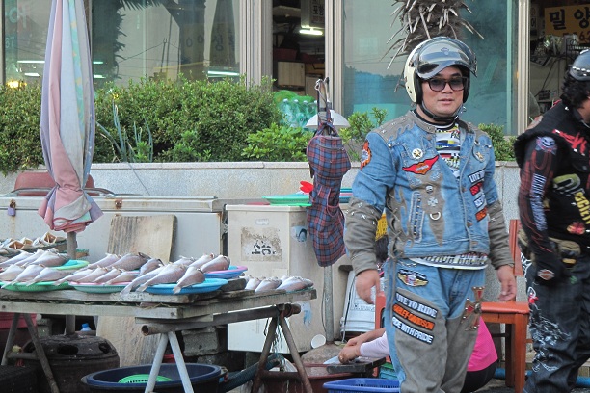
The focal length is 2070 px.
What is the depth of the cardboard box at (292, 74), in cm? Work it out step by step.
Edges: (276, 74), (304, 74)
Real span ≈ 32.1 cm
Span in pixels = 304 - 276 = 28 px
Depth = focal length × real span / span in pixels = 2070 × 32.1 / 28 = 2373.1 cm
